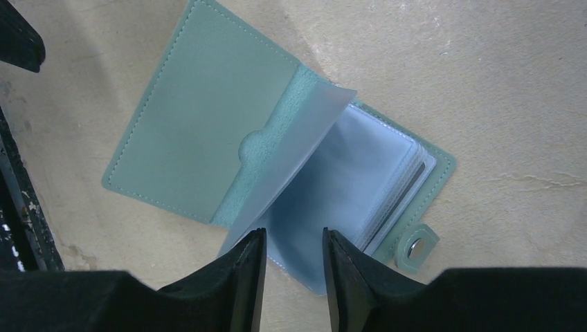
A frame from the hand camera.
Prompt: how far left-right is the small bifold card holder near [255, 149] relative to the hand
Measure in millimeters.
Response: 22 millimeters left

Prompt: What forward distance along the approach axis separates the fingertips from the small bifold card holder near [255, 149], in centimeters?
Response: around 5.2 centimeters

